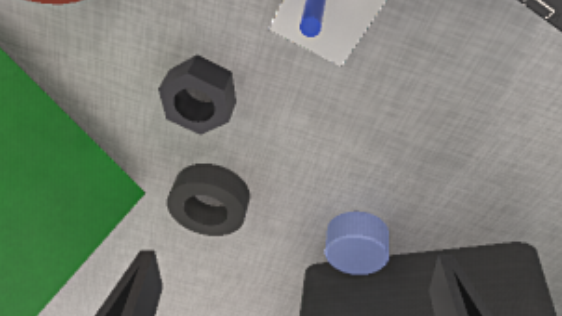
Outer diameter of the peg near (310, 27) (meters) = 0.010 m
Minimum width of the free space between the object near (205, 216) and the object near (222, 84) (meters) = 0.044 m
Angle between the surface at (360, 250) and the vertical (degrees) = 90°
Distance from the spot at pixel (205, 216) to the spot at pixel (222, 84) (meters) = 0.125 m
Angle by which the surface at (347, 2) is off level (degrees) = 0°
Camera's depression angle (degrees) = 46°
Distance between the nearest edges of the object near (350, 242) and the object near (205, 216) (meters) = 0.061 m
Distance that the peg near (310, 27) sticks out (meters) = 0.032 m
